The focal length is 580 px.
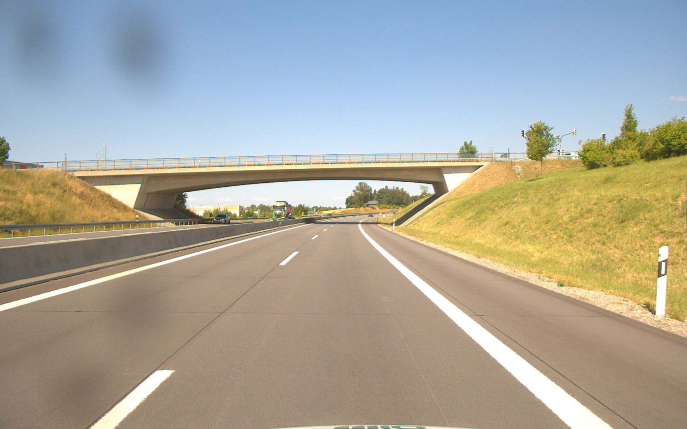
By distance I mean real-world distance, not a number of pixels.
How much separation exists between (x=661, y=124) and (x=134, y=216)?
5552 cm

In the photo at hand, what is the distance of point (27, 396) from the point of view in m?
4.76

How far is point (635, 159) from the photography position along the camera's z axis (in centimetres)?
3758

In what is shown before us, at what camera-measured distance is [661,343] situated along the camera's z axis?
7.03 m

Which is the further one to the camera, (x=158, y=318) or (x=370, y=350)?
(x=158, y=318)

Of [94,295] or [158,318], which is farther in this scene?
[94,295]

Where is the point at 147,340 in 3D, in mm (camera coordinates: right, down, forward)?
(-2392, 1464, 6854)

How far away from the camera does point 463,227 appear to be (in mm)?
46037

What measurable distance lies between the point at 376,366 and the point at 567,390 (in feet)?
5.90

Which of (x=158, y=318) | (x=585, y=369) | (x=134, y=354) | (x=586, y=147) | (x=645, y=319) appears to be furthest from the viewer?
(x=586, y=147)

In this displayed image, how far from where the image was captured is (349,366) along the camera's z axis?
582cm

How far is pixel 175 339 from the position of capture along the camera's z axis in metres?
6.94

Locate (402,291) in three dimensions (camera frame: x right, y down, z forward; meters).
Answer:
(1.07, 1.54, 11.61)

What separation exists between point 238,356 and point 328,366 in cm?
105

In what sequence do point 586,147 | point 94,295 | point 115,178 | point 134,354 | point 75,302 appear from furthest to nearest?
point 115,178
point 586,147
point 94,295
point 75,302
point 134,354

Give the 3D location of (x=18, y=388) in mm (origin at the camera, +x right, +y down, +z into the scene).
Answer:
(-2822, 1447, 4930)

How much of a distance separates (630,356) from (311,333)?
3758 mm

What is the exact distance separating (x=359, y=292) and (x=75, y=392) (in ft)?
22.7

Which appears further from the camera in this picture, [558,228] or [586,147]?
[586,147]

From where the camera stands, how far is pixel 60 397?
4.75m

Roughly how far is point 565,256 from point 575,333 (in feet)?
50.6

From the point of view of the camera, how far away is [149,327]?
763cm

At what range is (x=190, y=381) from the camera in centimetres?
522
